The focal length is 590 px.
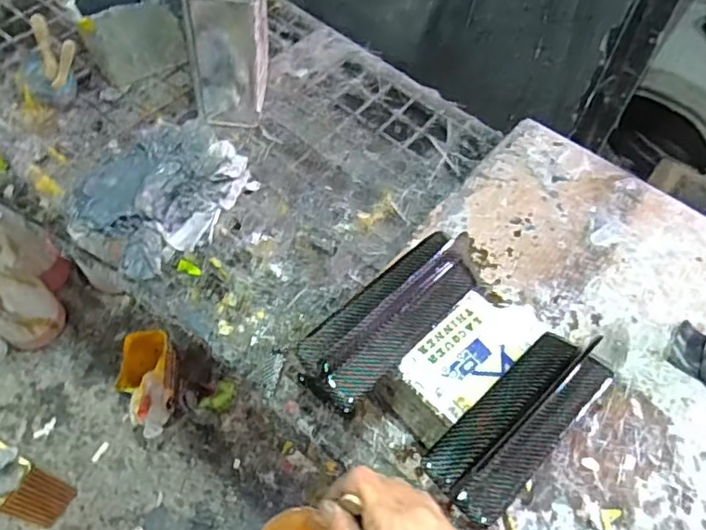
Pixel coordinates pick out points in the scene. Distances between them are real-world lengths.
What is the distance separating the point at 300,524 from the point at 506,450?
25.2 cm

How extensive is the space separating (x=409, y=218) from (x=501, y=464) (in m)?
0.436

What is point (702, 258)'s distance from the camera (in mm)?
893

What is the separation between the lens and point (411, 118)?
40.81 inches

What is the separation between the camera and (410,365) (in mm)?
672

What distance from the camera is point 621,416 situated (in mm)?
767

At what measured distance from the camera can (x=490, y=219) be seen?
36.16 inches

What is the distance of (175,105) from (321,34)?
0.324 metres

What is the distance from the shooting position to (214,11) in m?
0.818

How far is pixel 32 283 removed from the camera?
1441 millimetres

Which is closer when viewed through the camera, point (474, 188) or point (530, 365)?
point (530, 365)

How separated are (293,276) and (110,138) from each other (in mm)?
424

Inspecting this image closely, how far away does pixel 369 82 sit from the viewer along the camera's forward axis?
107.5 cm

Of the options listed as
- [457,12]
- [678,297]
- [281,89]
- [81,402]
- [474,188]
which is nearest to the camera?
[678,297]

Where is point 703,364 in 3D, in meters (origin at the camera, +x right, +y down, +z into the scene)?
(0.471, 0.133, 0.787)

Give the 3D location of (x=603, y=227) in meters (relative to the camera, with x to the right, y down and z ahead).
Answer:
(0.392, -0.059, 0.917)

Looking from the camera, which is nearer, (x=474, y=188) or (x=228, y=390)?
(x=474, y=188)

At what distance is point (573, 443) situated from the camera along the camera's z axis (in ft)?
2.444

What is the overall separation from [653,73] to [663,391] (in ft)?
3.639

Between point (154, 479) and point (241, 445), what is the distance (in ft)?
0.693

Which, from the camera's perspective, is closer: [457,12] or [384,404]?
[384,404]

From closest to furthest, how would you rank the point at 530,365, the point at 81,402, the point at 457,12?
the point at 530,365, the point at 81,402, the point at 457,12

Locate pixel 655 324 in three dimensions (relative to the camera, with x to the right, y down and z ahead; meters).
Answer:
(0.427, 0.085, 0.827)
